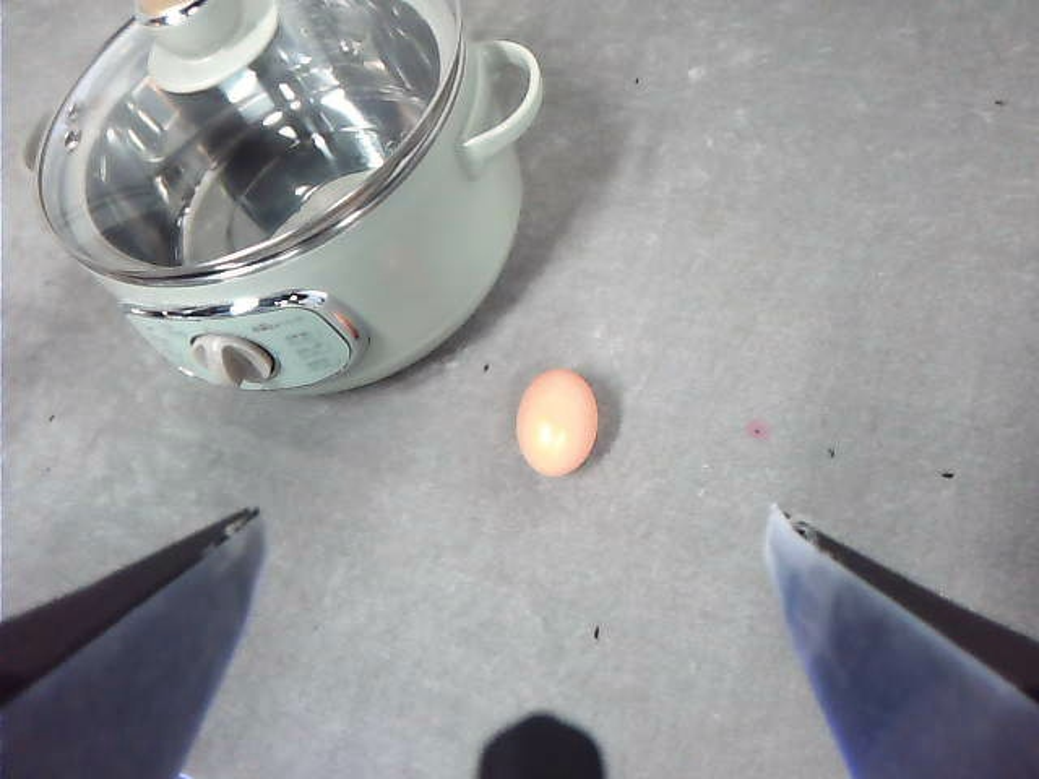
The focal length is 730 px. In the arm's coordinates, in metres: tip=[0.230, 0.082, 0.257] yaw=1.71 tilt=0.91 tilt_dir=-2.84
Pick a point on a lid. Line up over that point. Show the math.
Lid: at (232, 130)
Where the gripper would land: (630, 701)
Gap right in the picture ≈ -0.225 m
Gap up in the picture ≈ 0.327 m
Picture right, in the arm's axes = (cos(yaw), sin(yaw)) = (cos(1.71), sin(1.71)) = (-0.139, 0.990)
Picture up, in the arm's axes = (-sin(yaw), cos(yaw)) = (-0.990, -0.139)
Move = gap right × picture right + gap up × picture up = -0.225 × (-0.139, 0.990) + 0.327 × (-0.990, -0.139) = (-0.292, -0.268) m
Target = tip + move = (0.230, 0.082) + (-0.292, -0.268) = (-0.062, -0.186) m
Length of the move = √((-0.292)² + (-0.268)²) = 0.396 m
Lined up before the move (within 0.02 m)? 0.396 ≥ 0.02, so no
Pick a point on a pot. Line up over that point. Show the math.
Pot: at (283, 177)
Where the gripper would land: (630, 701)
Gap right in the picture ≈ -0.208 m
Gap up in the picture ≈ 0.319 m
Picture right, in the arm's axes = (cos(yaw), sin(yaw)) = (cos(1.71), sin(1.71)) = (-0.139, 0.990)
Picture up, in the arm's axes = (-sin(yaw), cos(yaw)) = (-0.990, -0.139)
Move = gap right × picture right + gap up × picture up = -0.208 × (-0.139, 0.990) + 0.319 × (-0.990, -0.139) = (-0.287, -0.250) m
Target = tip + move = (0.230, 0.082) + (-0.287, -0.250) = (-0.057, -0.168) m
Length of the move = √((-0.287)² + (-0.250)²) = 0.381 m
Lined up before the move (within 0.02 m)? 0.381 ≥ 0.02, so no
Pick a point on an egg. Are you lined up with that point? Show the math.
Egg: at (557, 417)
Where the gripper would land: (630, 701)
Gap right in the picture ≈ -0.026 m
Gap up in the picture ≈ 0.128 m
Picture right, in the arm's axes = (cos(yaw), sin(yaw)) = (cos(1.71), sin(1.71)) = (-0.139, 0.990)
Picture up, in the arm's axes = (-sin(yaw), cos(yaw)) = (-0.990, -0.139)
Move = gap right × picture right + gap up × picture up = -0.026 × (-0.139, 0.990) + 0.128 × (-0.990, -0.139) = (-0.123, -0.044) m
Target = tip + move = (0.230, 0.082) + (-0.123, -0.044) = (0.107, 0.038) m
Length of the move = √((-0.123)² + (-0.044)²) = 0.131 m
Lined up (within 0.02 m)? 0.131 ≥ 0.02, so no
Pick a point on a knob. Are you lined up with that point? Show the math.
Knob: at (236, 361)
Where the gripper would land: (630, 701)
Gap right in the picture ≈ -0.182 m
Gap up in the picture ≈ 0.151 m
Picture right, in the arm's axes = (cos(yaw), sin(yaw)) = (cos(1.71), sin(1.71)) = (-0.139, 0.990)
Picture up, in the arm's axes = (-sin(yaw), cos(yaw)) = (-0.990, -0.139)
Move = gap right × picture right + gap up × picture up = -0.182 × (-0.139, 0.990) + 0.151 × (-0.990, -0.139) = (-0.124, -0.201) m
Target = tip + move = (0.230, 0.082) + (-0.124, -0.201) = (0.106, -0.119) m
Length of the move = √((-0.124)² + (-0.201)²) = 0.236 m
Lined up (within 0.02 m)? 0.236 ≥ 0.02, so no
